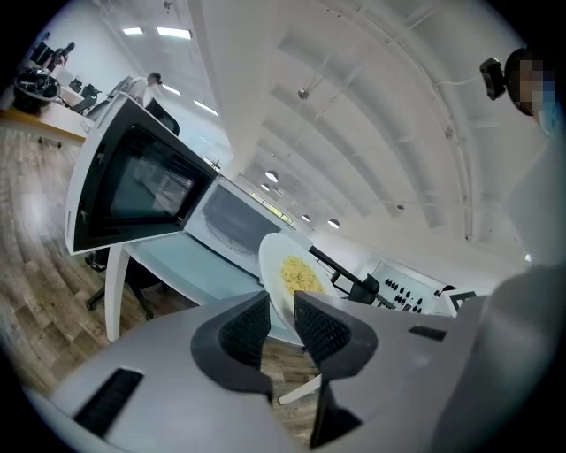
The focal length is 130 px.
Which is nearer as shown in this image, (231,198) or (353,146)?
(231,198)

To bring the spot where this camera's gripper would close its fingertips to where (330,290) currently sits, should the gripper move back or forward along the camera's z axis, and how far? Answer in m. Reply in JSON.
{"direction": "forward", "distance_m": 0.056}

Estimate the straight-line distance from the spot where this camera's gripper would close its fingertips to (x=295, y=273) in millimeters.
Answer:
40

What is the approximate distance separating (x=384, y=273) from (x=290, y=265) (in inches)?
291.60

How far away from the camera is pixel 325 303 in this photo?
0.08 metres

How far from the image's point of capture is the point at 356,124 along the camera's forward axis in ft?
7.65

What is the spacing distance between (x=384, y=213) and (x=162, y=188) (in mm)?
5972

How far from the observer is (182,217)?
0.39m

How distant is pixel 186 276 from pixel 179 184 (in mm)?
238

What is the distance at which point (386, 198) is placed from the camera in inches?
149.28

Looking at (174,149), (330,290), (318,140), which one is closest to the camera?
(330,290)

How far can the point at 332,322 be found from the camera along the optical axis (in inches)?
2.68

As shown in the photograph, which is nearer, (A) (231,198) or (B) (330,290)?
(B) (330,290)

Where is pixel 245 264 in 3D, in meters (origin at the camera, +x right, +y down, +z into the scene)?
(-0.145, 0.150, 0.497)

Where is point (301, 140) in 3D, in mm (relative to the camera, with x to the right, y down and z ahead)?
(586, -2787, 3856)

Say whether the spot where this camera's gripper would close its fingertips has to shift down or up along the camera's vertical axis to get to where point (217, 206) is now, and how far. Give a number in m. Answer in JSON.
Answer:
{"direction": "up", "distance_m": 0.129}

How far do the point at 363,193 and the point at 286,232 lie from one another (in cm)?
496.4

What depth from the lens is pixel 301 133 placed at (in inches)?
140.50

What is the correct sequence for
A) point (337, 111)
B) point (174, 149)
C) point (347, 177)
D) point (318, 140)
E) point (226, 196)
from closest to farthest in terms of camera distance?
point (174, 149) < point (226, 196) < point (337, 111) < point (318, 140) < point (347, 177)

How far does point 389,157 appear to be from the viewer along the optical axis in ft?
8.15

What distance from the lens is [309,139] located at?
3.64m

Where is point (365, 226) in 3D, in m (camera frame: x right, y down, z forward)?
(3.819, -0.018, 5.599)

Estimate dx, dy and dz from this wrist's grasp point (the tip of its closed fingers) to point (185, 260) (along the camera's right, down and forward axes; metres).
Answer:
(-0.289, 0.045, 0.219)

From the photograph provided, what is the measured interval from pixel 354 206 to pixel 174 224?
19.977ft

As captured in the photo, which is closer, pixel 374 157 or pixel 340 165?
pixel 374 157

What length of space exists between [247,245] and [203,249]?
6.93 inches

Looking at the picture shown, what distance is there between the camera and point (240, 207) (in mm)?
482
